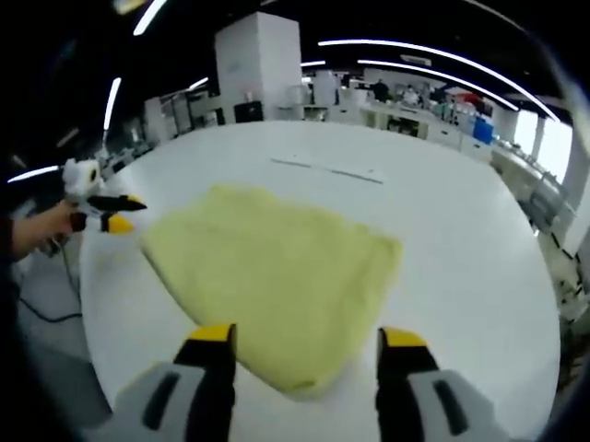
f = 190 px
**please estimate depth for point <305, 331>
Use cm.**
Looks like 15.3 cm.

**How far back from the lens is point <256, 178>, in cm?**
Its depth is about 39.7 cm.

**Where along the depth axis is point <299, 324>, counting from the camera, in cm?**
Point <299, 324> sits about 15.8 cm away.

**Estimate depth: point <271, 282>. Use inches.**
It's roughly 7.6 in from the lens.

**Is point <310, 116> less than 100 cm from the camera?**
No.

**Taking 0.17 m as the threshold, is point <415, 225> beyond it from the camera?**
Yes.

